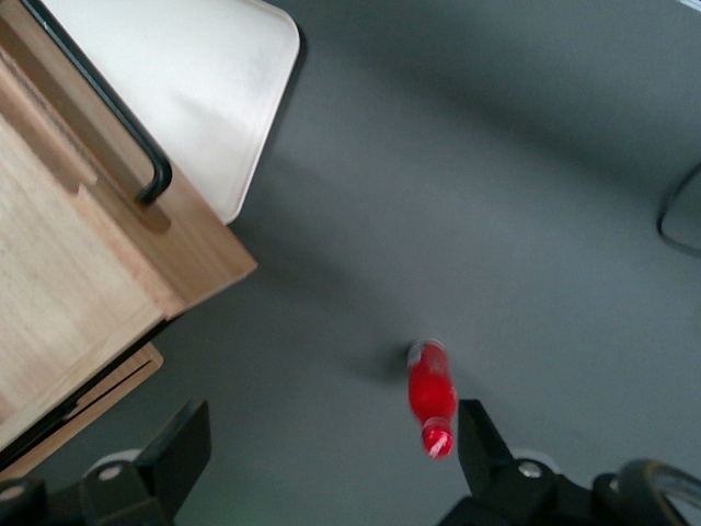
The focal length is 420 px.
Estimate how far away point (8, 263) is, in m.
0.365
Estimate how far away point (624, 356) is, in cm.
53.8
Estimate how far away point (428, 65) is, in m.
0.490
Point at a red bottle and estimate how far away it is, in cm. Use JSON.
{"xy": [431, 397], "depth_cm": 43.3}
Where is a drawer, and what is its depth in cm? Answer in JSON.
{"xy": [66, 253], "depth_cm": 35.7}
